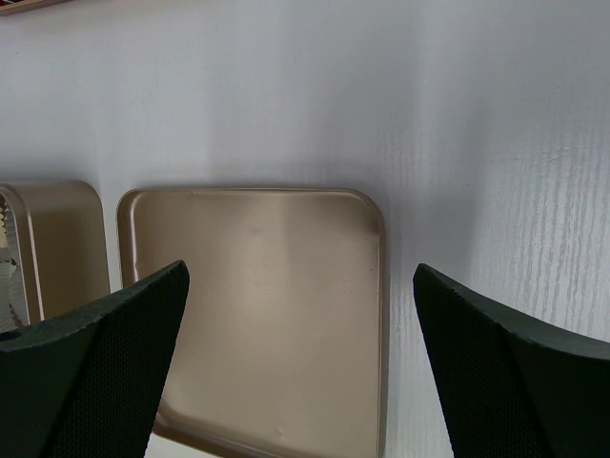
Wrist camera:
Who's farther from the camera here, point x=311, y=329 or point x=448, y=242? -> point x=311, y=329
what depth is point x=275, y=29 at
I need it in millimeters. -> 208
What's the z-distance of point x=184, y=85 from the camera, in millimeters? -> 236
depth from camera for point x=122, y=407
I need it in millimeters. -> 98
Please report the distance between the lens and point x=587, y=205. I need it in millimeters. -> 166
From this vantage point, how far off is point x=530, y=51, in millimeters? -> 165
